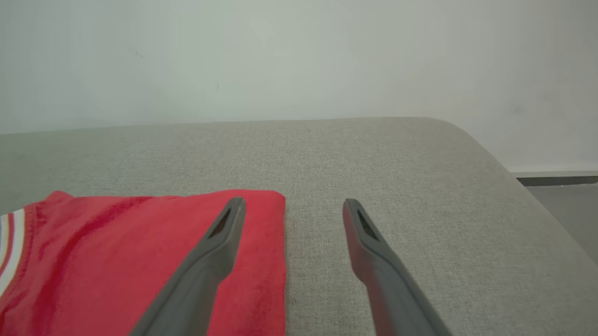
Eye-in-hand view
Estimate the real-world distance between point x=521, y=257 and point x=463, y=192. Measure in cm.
8.4 cm

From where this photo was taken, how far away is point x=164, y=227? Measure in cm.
20.5 cm

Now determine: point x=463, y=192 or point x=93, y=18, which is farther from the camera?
point x=93, y=18

